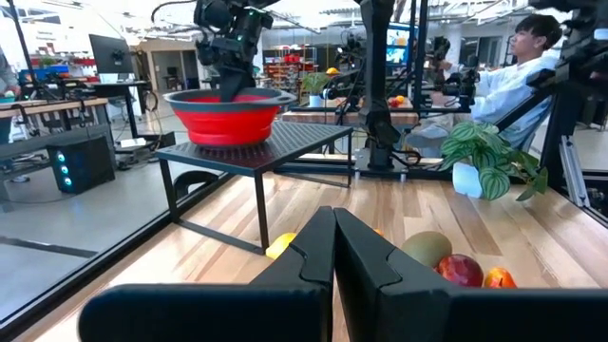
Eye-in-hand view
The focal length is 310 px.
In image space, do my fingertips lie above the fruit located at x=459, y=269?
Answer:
Yes.
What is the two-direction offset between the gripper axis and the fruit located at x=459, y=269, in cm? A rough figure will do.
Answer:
Move 17 cm to the right and 17 cm down.
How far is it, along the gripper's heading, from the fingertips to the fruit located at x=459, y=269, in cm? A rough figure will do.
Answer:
Looks like 20 cm.
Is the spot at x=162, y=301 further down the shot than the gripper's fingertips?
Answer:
Yes.
